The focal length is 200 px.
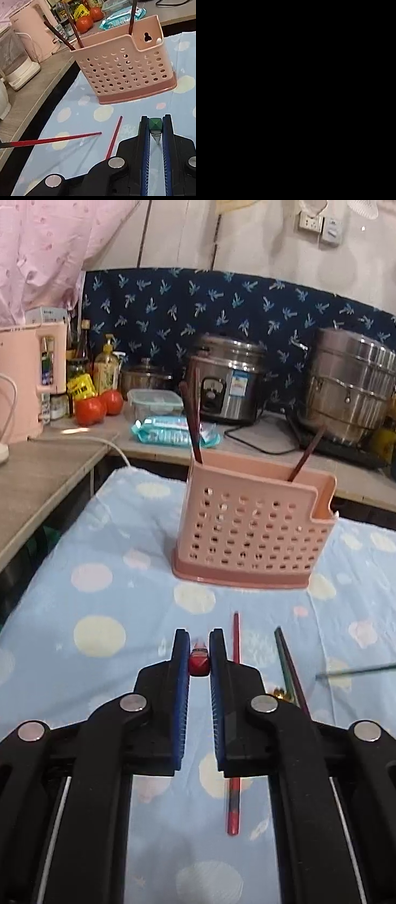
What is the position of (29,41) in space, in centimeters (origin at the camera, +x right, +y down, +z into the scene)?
(-29.6, -21.8, 79.9)

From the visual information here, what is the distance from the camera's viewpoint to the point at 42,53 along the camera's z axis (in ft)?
2.736

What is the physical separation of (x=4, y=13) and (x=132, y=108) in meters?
0.833

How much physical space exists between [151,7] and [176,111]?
1.990ft

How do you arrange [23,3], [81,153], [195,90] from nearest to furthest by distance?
[195,90] < [81,153] < [23,3]

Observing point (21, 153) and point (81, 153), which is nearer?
point (81, 153)

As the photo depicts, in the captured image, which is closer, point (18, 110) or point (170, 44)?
point (170, 44)

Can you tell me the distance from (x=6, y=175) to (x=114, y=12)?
0.779 metres

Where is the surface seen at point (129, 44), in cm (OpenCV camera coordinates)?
(5.6, -9.7, 35.9)

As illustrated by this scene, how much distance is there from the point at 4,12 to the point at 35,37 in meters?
0.282

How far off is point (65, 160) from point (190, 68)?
33.6cm

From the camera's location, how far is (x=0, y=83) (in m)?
0.605

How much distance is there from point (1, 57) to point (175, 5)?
0.724 metres

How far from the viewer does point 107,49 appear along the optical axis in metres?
0.377

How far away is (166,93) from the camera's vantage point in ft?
1.312

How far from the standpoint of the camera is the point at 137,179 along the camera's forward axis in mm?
74

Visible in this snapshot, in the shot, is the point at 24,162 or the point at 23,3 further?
the point at 23,3

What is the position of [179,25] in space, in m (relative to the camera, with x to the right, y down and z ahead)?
(0.270, -0.243, 0.616)

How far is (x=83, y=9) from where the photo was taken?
1078 millimetres

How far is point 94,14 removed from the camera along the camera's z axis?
98.8 cm

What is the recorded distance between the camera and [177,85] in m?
0.401

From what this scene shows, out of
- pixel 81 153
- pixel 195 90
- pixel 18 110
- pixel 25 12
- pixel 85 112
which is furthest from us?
pixel 25 12

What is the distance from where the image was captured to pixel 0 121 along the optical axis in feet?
2.013
